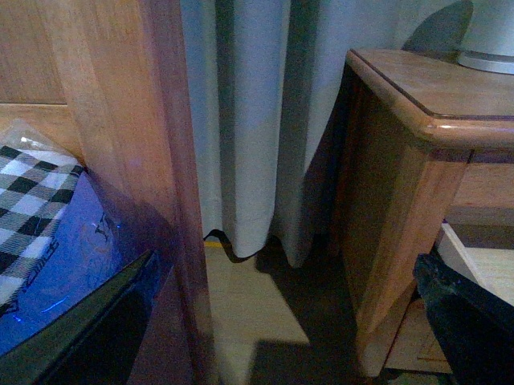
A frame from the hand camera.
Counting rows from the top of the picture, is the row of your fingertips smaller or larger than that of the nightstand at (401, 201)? larger
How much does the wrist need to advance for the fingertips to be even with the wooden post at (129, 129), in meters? 0.144 m
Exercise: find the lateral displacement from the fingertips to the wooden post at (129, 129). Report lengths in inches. left: 3.9 in
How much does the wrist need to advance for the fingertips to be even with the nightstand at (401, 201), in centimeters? 23.8 cm
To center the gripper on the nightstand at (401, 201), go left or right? right
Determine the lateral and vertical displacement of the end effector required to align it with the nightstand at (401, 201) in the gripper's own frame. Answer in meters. right: 0.158 m and down: 0.119 m
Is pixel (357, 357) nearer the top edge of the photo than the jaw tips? no
